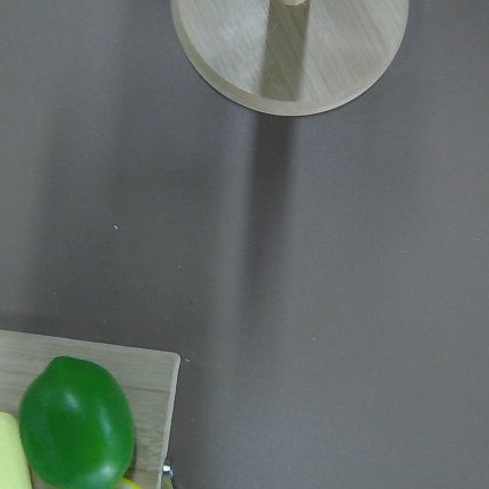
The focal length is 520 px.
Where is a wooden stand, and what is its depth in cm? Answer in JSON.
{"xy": [289, 35], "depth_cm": 32.7}
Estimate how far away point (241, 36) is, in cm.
32.6
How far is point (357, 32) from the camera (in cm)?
33.0
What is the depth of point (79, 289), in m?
0.319
